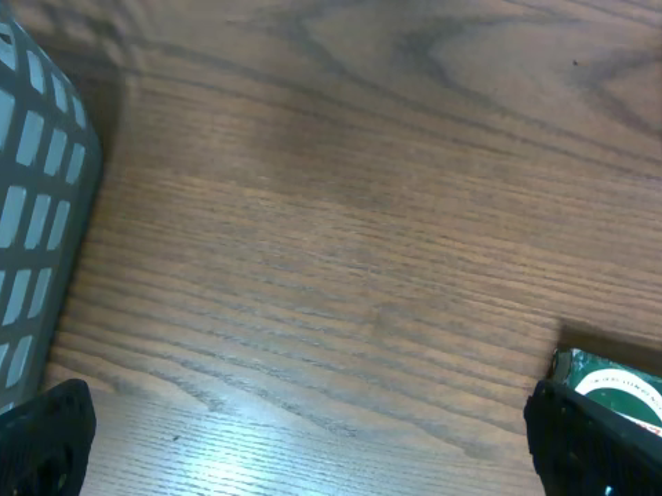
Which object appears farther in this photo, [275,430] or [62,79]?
[275,430]

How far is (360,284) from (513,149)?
0.130 meters

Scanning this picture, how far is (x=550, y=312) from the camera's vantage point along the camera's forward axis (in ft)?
0.935

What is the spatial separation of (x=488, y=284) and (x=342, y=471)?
5.77 inches

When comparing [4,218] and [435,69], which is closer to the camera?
[4,218]

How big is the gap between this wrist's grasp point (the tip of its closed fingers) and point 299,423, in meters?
0.194

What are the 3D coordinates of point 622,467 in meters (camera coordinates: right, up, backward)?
(0.042, -0.032, -0.067)

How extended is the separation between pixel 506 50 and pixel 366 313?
193 mm

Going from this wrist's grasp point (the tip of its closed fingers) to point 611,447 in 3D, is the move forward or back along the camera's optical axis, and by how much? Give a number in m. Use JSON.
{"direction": "back", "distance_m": 0.025}

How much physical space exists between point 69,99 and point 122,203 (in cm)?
7.6

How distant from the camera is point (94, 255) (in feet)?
0.900

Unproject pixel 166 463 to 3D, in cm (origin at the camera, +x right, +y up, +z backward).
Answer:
(-10.2, -13.3, -26.8)

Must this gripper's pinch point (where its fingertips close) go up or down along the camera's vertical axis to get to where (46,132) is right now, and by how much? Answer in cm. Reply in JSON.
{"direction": "up", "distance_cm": 8.6}

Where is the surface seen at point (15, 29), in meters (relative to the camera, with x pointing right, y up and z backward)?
(-0.127, 0.088, -0.172)

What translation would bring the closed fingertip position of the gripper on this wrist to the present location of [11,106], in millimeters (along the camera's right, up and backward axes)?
(-117, 89, -70)

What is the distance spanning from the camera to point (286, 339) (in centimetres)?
27.6

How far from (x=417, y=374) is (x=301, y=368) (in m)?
0.071

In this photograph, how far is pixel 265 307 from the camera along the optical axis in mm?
277

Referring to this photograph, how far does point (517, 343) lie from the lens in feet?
0.928

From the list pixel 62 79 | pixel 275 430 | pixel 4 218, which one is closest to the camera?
pixel 4 218

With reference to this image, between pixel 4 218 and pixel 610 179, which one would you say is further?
pixel 610 179

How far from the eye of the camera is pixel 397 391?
0.911 feet

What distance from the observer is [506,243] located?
11.29 inches

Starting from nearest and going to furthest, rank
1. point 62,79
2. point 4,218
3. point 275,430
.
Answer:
1. point 4,218
2. point 62,79
3. point 275,430

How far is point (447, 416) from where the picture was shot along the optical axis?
27.8cm

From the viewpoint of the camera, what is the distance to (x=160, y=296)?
0.901ft

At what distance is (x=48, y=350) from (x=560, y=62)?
1.230 ft
